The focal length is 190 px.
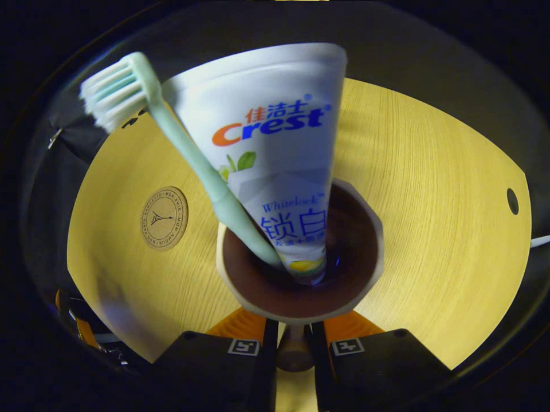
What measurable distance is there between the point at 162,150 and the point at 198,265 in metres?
0.22

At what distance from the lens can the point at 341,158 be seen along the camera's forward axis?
0.19m

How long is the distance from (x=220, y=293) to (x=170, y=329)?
12.5 cm

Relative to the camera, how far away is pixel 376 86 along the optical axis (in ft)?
0.71

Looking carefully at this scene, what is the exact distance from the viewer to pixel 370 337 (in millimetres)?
55

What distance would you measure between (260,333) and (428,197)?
0.720 feet

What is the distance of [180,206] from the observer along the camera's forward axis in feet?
0.70

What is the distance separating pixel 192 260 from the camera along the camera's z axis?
0.621 feet

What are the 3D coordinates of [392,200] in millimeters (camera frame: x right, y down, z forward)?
(123, -7, 165)

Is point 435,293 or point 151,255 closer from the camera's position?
point 435,293

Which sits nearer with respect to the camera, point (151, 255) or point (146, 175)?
point (151, 255)

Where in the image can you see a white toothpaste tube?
[274, 143]

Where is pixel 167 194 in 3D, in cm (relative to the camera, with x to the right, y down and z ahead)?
(-15.1, -1.9, 22.5)

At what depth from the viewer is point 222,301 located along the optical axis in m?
0.17

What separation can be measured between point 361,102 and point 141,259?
0.42 meters

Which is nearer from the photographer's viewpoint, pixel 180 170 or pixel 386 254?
pixel 386 254

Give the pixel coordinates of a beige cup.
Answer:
(351,263)

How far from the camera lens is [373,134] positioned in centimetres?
19.2

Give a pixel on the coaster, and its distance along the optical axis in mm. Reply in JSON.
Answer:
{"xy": [164, 218], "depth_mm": 214}

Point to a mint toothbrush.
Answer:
(182,143)

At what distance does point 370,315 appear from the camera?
13.5 cm
